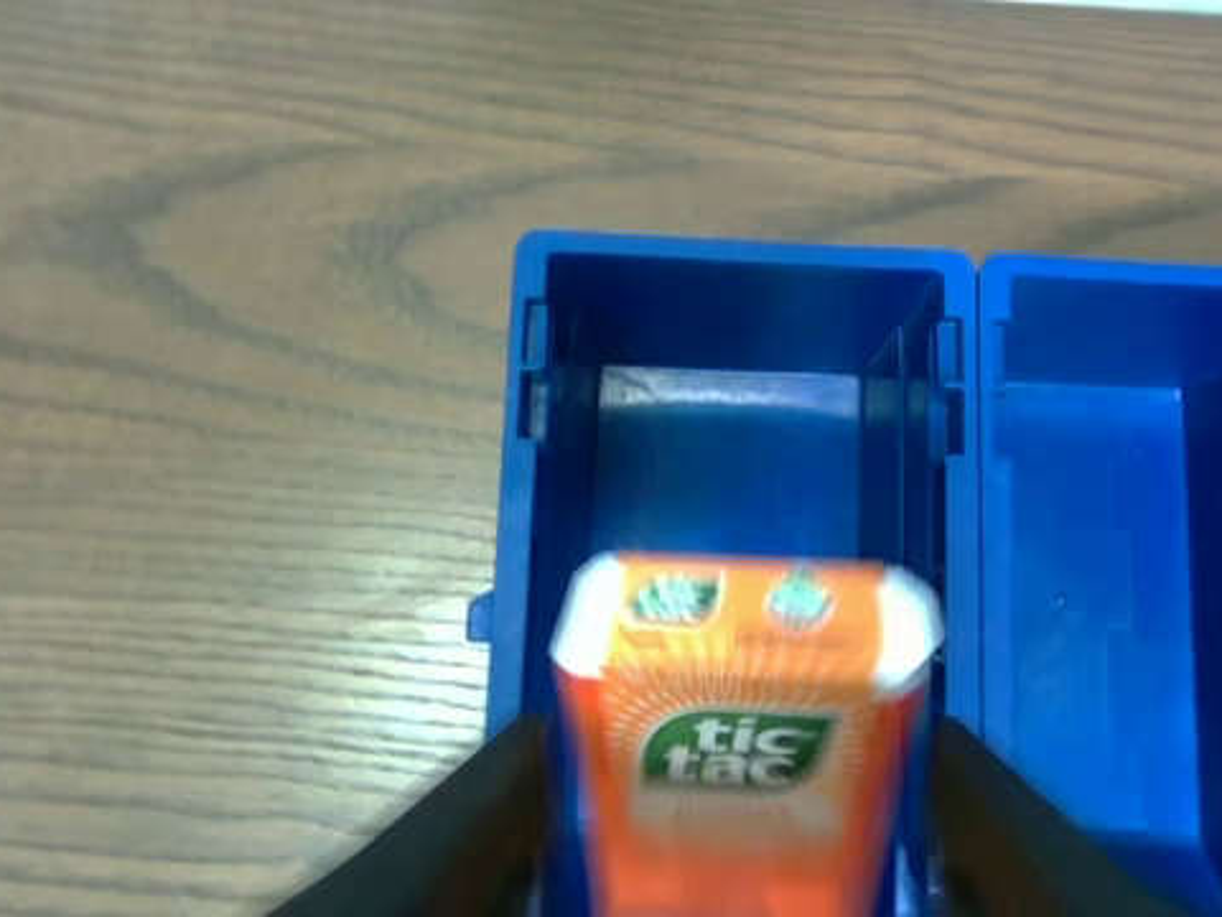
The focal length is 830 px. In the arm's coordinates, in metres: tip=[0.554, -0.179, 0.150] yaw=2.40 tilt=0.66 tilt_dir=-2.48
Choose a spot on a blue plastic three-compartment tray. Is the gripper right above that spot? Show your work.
Blue plastic three-compartment tray: at (742, 250)
Where the gripper would land: (725, 766)
Error right in the image ≈ 0.006 m
Error up in the image ≈ 0.095 m
Image right, in the arm's axes = (cos(yaw), sin(yaw)) = (cos(2.40), sin(2.40)) = (-0.737, 0.675)
Image up, in the arm's axes = (-sin(yaw), cos(yaw)) = (-0.675, -0.737)
Move = error right × image right + error up × image up = 0.006 × (-0.737, 0.675) + 0.095 × (-0.675, -0.737) = (-0.069, -0.066) m
Target = tip + move = (0.554, -0.179) + (-0.069, -0.066) = (0.485, -0.245) m
Length of the move = √((-0.069)² + (-0.066)²) = 0.095 m
Lined up (within 0.02 m)? 0.095 ≥ 0.02, so no
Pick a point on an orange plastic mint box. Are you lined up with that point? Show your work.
Orange plastic mint box: at (742, 727)
Where the gripper would land: (725, 766)
Error right in the image ≈ 0.000 m
Error up in the image ≈ 0.006 m
Image right, in the arm's axes = (cos(yaw), sin(yaw)) = (cos(2.40), sin(2.40)) = (-0.737, 0.675)
Image up, in the arm's axes = (-sin(yaw), cos(yaw)) = (-0.675, -0.737)
Move = error right × image right + error up × image up = 0.000 × (-0.737, 0.675) + 0.006 × (-0.675, -0.737) = (-0.004, -0.004) m
Target = tip + move = (0.554, -0.179) + (-0.004, -0.004) = (0.550, -0.183) m
Length of the move = √((-0.004)² + (-0.004)²) = 0.006 m
Lined up (within 0.02 m)? 0.006 < 0.02, so yes
